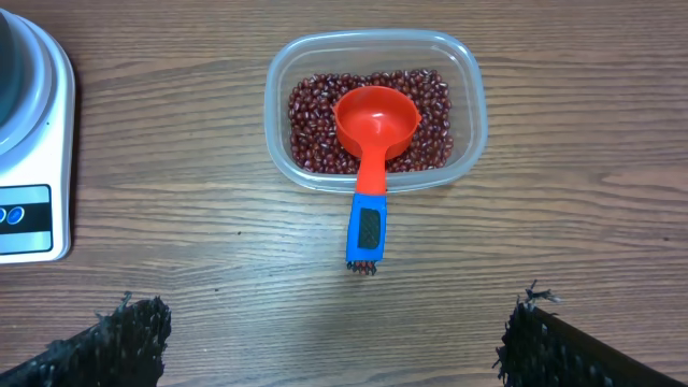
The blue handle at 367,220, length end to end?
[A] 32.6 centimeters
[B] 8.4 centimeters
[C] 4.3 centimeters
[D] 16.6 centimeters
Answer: [C] 4.3 centimeters
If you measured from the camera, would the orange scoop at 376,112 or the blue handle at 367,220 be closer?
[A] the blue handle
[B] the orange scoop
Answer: [A] the blue handle
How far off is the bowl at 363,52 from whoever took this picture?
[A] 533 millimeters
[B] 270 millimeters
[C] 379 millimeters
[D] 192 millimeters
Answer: [B] 270 millimeters
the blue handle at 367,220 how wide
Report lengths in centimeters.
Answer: 2.3 centimeters
